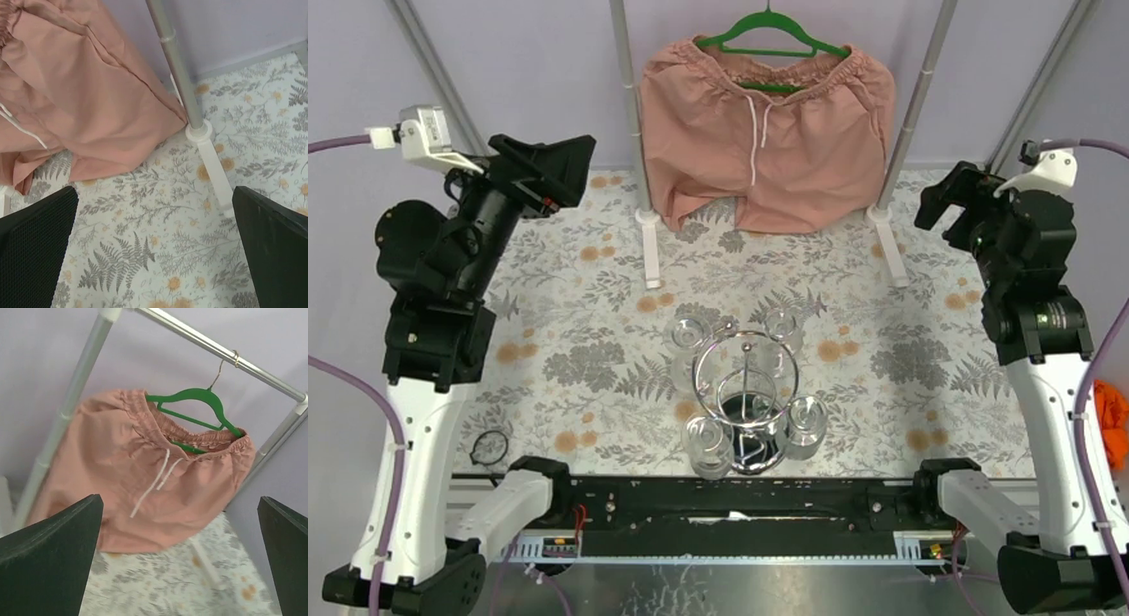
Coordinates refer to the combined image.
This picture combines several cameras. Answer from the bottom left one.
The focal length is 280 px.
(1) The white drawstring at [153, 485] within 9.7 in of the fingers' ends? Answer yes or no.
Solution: No
